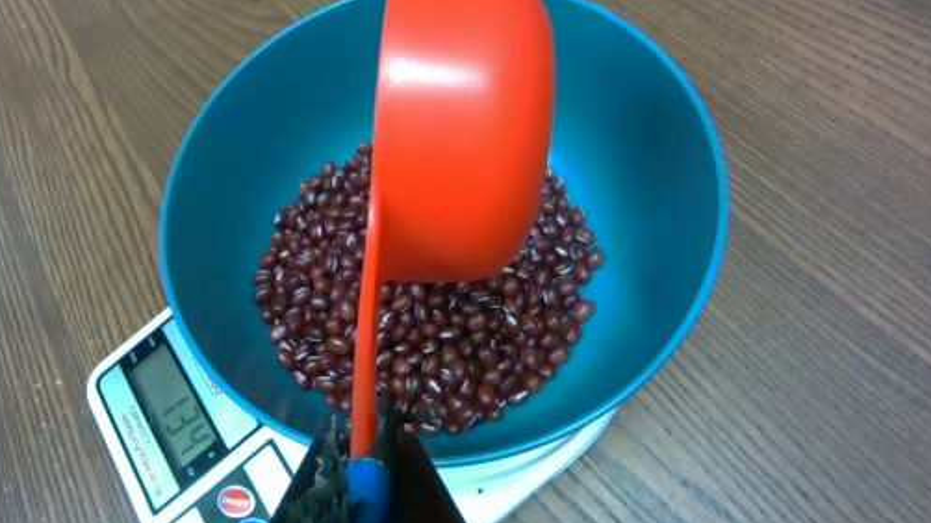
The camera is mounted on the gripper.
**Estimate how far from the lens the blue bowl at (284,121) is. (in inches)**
The range from the camera to the blue bowl at (284,121) is 9 in.

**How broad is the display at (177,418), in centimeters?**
Measured across, the display at (177,418) comes to 2 cm.

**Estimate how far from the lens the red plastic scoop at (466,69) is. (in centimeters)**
The red plastic scoop at (466,69) sits 10 cm from the camera.

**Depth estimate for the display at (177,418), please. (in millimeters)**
The display at (177,418) has a depth from the camera of 246 mm.

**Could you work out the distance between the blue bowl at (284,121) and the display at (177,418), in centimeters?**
The blue bowl at (284,121) and the display at (177,418) are 13 cm apart.

